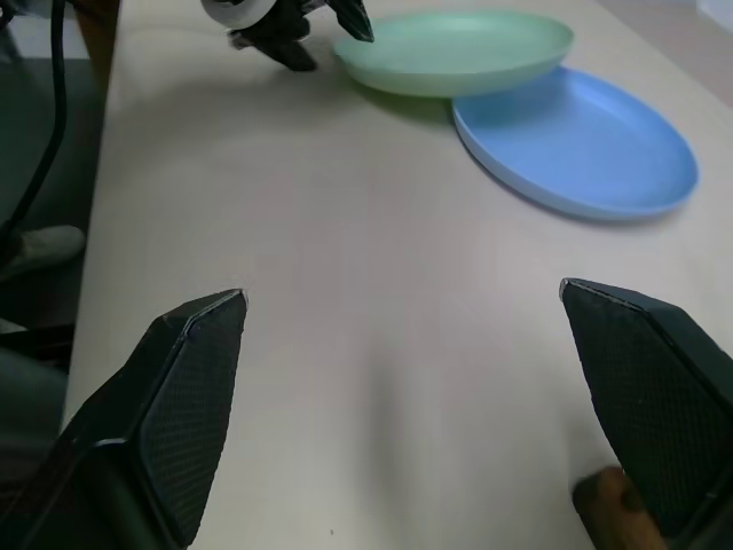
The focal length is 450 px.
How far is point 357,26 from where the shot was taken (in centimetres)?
35.5

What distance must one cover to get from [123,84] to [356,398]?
0.275 meters

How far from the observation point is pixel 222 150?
28.5 centimetres

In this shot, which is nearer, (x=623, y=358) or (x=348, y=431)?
(x=623, y=358)

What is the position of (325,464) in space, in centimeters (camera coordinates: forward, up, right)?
(17.7, -7.5, -1.3)

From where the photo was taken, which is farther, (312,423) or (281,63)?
(281,63)

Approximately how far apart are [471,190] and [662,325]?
0.233 m

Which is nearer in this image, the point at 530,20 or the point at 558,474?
the point at 558,474

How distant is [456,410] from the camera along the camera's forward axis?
0.199 m

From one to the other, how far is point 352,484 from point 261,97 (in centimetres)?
26.3

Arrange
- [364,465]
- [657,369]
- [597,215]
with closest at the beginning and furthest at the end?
[657,369], [364,465], [597,215]

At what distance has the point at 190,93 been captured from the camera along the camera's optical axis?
0.317 meters

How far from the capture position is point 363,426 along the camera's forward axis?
0.189 metres

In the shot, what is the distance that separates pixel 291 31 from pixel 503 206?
19.1 cm

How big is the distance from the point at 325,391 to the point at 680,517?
0.146 meters

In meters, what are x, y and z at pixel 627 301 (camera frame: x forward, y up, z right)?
(0.078, -0.005, 0.047)

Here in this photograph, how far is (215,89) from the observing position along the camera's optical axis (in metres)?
0.322

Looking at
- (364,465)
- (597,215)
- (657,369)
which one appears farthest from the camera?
(597,215)

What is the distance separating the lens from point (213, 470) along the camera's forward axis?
0.078 metres

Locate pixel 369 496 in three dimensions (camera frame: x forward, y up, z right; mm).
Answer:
(172, -85, 4)

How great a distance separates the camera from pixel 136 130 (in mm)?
289

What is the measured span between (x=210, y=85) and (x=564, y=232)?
0.866 ft

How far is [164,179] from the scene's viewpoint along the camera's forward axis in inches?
10.43
